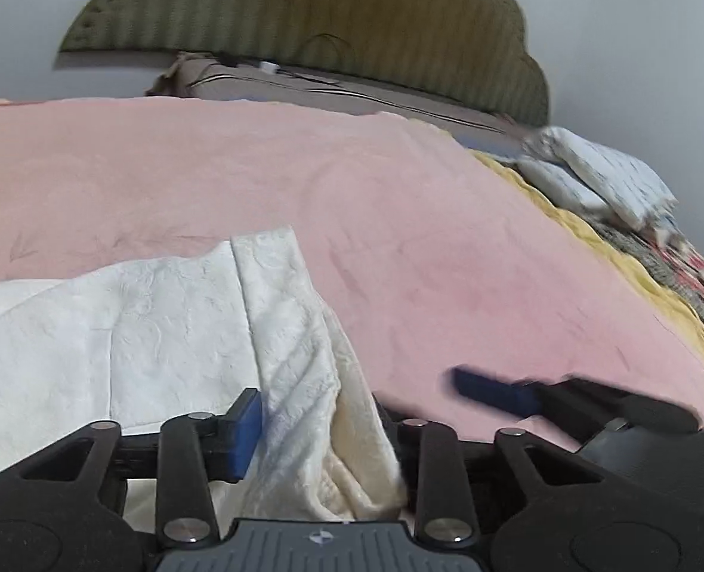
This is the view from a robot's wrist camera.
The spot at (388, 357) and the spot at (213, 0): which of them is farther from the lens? the spot at (213, 0)
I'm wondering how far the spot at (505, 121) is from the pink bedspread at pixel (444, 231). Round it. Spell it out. one hundred fifty-eight centimetres
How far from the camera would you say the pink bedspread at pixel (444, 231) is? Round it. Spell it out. forty-seven centimetres
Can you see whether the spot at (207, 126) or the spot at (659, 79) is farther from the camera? the spot at (659, 79)
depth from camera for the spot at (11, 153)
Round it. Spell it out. thirty-five centimetres
